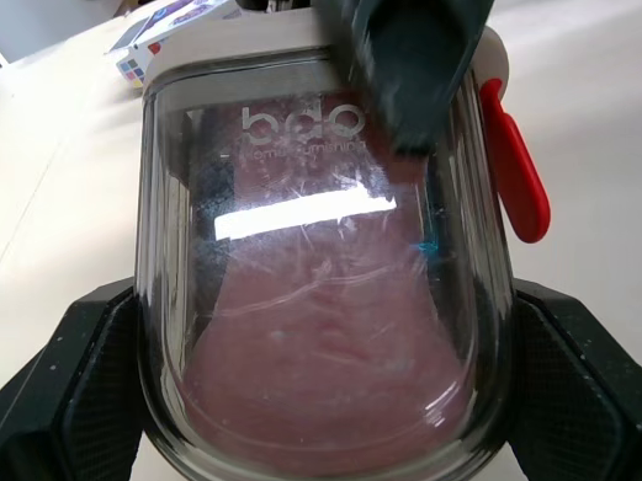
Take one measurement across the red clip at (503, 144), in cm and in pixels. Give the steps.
Actual span ≈ 2.9 cm
Edge pixels: (481, 89), (540, 237)
Span in the image = √((540 − 481)² + (237 − 89)²) = 159 px
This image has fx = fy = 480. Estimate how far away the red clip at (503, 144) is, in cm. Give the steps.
Depth = focal length × actual span ÷ span in the image = 480 × 2.9 ÷ 159 = 8.8 cm
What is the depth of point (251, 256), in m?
0.08
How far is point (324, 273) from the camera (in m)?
0.08
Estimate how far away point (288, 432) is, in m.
0.07
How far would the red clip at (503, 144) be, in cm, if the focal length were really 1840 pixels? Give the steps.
Depth = focal length × actual span ÷ span in the image = 1840 × 2.9 ÷ 159 = 33.6 cm
